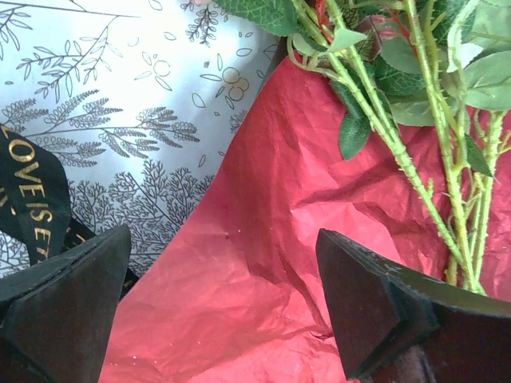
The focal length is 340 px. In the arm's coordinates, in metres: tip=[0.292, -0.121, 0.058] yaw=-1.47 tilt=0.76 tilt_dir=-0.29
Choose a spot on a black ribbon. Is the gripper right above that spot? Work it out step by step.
Black ribbon: at (6, 185)
Going straight down, the gripper lands at: (199, 217)
Gap right in the image: about -0.085 m
Gap up in the image: about 0.024 m
Image right, in the arm's axes = (cos(yaw), sin(yaw)) = (cos(-1.47), sin(-1.47)) = (0.101, -0.995)
Image up, in the arm's axes = (-sin(yaw), cos(yaw)) = (0.995, 0.101)
Move = gap right * image right + gap up * image up = -0.085 * (0.101, -0.995) + 0.024 * (0.995, 0.101) = (0.015, 0.087) m
Goal = tip + move = (0.292, -0.121) + (0.015, 0.087) = (0.307, -0.034) m
Length of the move = sqrt(0.015^2 + 0.087^2) = 0.088 m
Lined up (within 0.02 m)? 0.088 >= 0.02, so no
